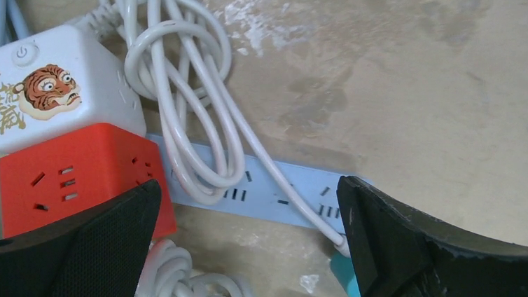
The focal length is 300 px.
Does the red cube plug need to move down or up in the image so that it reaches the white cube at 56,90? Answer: up
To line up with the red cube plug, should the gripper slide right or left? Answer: left
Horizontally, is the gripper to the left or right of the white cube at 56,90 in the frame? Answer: right
